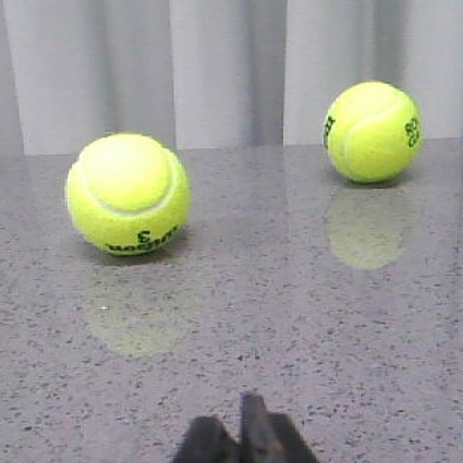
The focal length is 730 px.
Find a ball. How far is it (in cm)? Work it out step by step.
Position in the image: (126, 183)
Edge pixels: (113, 134), (142, 252)
Size in the image = √((142 - 113)² + (252 - 134)²) = 122 px
True size ≈ 6.9 cm
Distance from the camera = focal length · true size / size in the image = 730 · 6.9 / 122 = 41.3 cm
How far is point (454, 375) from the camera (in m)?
0.293
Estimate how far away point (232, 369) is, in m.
0.309
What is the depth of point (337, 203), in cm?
50.4
